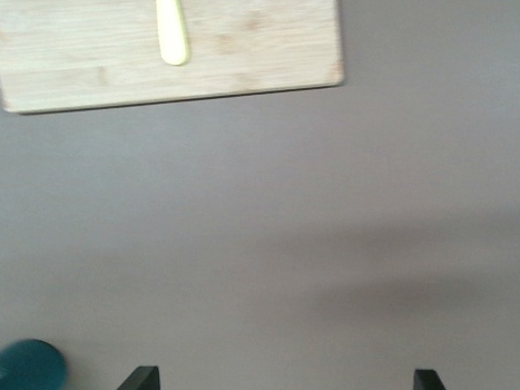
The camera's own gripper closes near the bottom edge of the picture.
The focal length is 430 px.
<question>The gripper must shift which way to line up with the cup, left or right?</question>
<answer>left</answer>
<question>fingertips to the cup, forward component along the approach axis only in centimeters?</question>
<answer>about 21.7 cm</answer>
